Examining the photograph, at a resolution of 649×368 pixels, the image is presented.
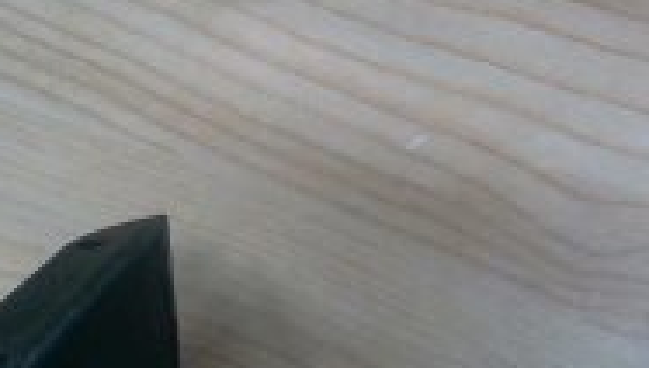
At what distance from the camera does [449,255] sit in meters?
0.108

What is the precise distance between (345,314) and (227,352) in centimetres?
1.7

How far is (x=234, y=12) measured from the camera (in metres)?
0.136

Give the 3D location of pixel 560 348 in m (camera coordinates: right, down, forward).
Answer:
(0.032, 0.022, 0.099)

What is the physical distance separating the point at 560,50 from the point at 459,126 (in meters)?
0.024

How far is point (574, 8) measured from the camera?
0.428 feet

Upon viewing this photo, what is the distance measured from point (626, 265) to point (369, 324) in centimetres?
3.8

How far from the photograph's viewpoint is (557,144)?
0.116 metres

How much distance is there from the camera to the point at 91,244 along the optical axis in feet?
0.273

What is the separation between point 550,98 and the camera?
0.121 m

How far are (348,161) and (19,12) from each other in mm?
67

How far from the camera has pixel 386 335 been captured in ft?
0.336

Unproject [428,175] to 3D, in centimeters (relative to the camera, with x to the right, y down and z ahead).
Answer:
(1.6, -0.1, 11.5)

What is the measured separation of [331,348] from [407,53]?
0.053 metres

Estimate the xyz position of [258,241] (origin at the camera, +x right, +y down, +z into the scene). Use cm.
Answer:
(-0.9, 0.9, 11.2)

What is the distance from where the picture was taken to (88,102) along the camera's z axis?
12.8cm

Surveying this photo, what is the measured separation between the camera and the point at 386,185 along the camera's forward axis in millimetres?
115

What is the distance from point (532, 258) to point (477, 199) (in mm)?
12
